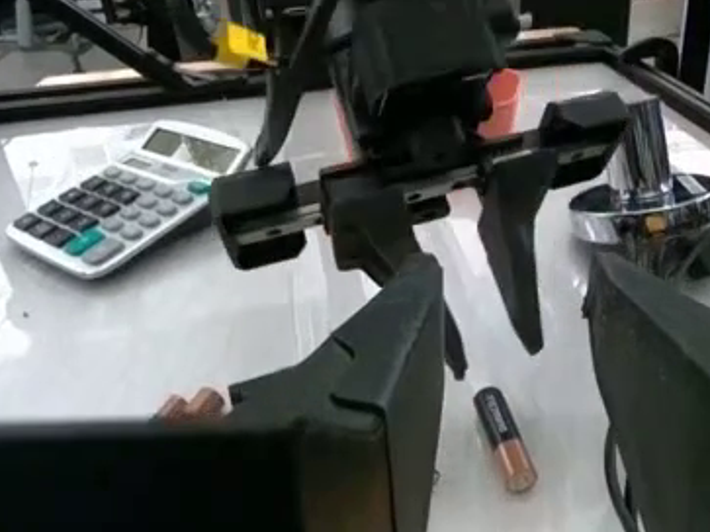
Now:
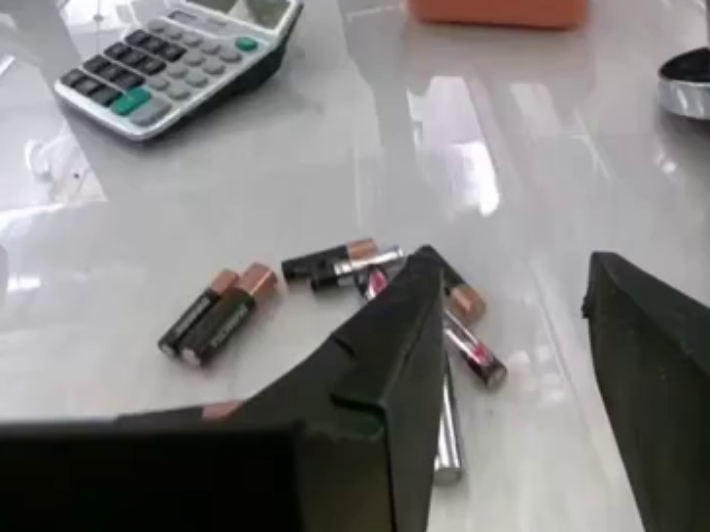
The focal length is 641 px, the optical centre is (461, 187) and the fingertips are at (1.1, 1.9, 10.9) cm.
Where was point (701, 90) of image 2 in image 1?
[603, 219]
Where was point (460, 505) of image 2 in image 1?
out of view
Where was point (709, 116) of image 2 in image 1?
[611, 241]
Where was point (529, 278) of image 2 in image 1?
[462, 394]
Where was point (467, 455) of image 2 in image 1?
out of view
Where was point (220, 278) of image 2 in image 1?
[167, 404]
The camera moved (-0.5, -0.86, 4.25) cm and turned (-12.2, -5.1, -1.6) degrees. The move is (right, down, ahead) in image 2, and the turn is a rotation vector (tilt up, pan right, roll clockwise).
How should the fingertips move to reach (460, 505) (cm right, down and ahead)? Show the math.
Same point in image 1: out of view, so can't triangulate
Depth by eye ≈ 21.1 cm
Right of the camera = (x - centre x) × depth / focal length = (460 - 461) × 21.1 / 641 = 0.0 cm
Down from the camera = (y - centre y) × depth / focal length = (505 - 187) × 21.1 / 641 = 10.5 cm
From the fingertips = (right, down, depth) - fingertips = (0.0, 10.5, 21.1) - (1.1, 1.9, 10.9) = (-1.1, 8.6, 10.2) cm
Would closing now pinch that exact spot? no
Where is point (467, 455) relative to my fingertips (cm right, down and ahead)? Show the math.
Same point in image 1: out of view, so can't triangulate
Depth by eye ≈ 22.5 cm
Right of the camera = (x - centre x) × depth / focal length = (467 - 461) × 22.5 / 641 = 0.2 cm
Down from the camera = (y - centre y) × depth / focal length = (455 - 187) × 22.5 / 641 = 9.4 cm
From the fingertips = (right, down, depth) - fingertips = (0.2, 9.4, 22.5) - (1.1, 1.9, 10.9) = (-0.9, 7.5, 11.6) cm
Would closing now pinch that exact spot? no
